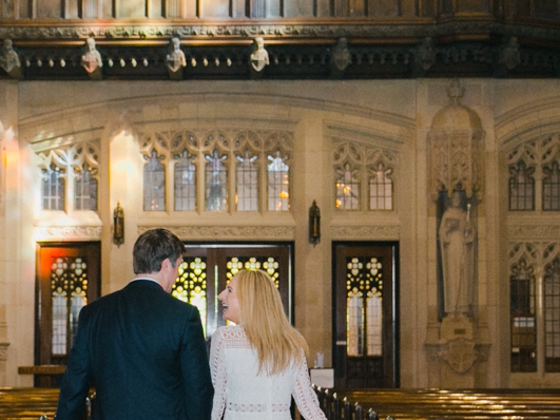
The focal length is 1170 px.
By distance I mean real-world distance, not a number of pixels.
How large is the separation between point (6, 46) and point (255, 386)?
10.2 meters

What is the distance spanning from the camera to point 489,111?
604 inches

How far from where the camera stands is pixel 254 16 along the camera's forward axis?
14.2 metres

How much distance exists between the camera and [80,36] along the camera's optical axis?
13969mm

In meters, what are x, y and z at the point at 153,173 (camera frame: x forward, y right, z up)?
(15.53, -1.69, 0.48)

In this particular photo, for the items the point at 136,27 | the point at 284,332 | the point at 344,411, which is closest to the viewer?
the point at 284,332

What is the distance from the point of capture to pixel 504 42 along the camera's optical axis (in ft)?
46.4

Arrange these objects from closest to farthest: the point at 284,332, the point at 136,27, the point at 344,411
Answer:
the point at 284,332, the point at 344,411, the point at 136,27

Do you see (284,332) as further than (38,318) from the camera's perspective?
No

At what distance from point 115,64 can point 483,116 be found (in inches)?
186

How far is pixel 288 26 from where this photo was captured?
46.5 ft

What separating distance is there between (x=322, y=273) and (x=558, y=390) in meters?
3.65

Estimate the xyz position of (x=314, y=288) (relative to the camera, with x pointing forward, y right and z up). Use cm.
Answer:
(1516, 44, -102)

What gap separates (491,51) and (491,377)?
4018mm

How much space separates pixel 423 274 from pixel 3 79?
5952mm

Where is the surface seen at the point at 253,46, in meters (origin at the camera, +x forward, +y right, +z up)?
(14.25, -0.33, 1.95)

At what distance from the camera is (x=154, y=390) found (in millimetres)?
4260

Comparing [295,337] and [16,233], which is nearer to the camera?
[295,337]

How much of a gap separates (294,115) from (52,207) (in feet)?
11.2

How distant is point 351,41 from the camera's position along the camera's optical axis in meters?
14.2

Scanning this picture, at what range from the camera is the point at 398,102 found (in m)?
15.4

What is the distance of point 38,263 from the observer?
1528 centimetres

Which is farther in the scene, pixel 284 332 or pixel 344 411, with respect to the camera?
pixel 344 411
